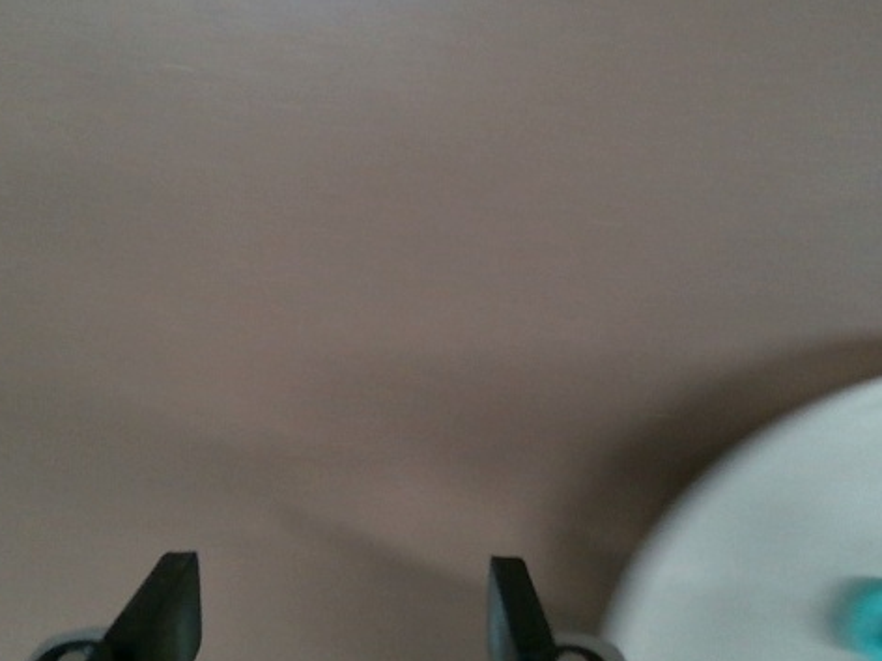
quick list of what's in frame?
Gripper fingers, pale round plate-like object, teal item, plain brownish surface
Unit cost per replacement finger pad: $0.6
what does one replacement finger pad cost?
$0.6
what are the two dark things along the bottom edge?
The gripper's fingers
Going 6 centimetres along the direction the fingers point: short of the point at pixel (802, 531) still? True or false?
False
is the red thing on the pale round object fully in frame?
It's teal, not red, and it's cut off by the edge
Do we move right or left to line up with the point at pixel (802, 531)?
right
